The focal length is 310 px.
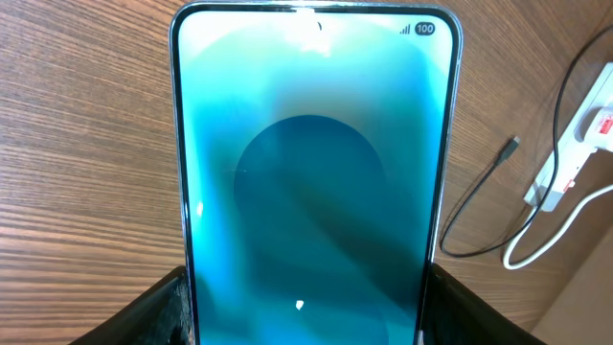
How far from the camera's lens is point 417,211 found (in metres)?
0.082

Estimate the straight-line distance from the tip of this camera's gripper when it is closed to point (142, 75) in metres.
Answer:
0.155

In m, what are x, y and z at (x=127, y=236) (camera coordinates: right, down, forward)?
(-0.125, 0.044, 0.214)

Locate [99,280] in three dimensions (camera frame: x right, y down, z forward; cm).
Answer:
(-14.8, 7.6, 21.9)

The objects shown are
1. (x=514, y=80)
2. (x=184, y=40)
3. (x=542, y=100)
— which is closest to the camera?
(x=184, y=40)

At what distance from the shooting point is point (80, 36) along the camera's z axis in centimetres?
16.0

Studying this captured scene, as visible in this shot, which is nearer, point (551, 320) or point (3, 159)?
point (3, 159)

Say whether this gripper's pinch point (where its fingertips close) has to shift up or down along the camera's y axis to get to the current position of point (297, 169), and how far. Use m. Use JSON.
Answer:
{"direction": "up", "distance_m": 0.035}

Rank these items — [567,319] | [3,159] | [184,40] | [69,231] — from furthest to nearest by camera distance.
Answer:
[567,319]
[69,231]
[3,159]
[184,40]

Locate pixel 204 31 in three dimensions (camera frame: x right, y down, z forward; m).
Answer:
(-0.023, -0.032, 0.069)

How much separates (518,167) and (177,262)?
416 mm

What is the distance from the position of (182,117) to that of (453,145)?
312mm

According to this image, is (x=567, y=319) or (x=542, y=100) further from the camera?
(x=567, y=319)

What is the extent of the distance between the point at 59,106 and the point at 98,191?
0.179 feet

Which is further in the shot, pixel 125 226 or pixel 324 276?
pixel 125 226

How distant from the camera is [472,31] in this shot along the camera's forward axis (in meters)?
0.273

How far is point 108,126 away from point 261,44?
6.09 inches

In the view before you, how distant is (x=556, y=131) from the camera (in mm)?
399

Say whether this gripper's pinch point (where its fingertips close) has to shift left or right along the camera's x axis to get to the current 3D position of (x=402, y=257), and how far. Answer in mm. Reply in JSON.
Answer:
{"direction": "right", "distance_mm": 27}

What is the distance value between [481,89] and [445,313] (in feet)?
0.996

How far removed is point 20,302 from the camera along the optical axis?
202 mm

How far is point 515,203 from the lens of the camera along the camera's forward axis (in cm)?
43.7

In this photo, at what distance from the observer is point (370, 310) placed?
0.287ft

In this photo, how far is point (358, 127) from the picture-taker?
0.075 metres

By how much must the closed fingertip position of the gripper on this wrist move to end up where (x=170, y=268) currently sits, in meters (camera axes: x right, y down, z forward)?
(-0.105, 0.040, 0.145)

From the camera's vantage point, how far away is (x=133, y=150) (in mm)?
194

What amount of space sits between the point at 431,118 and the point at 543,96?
38.4 cm
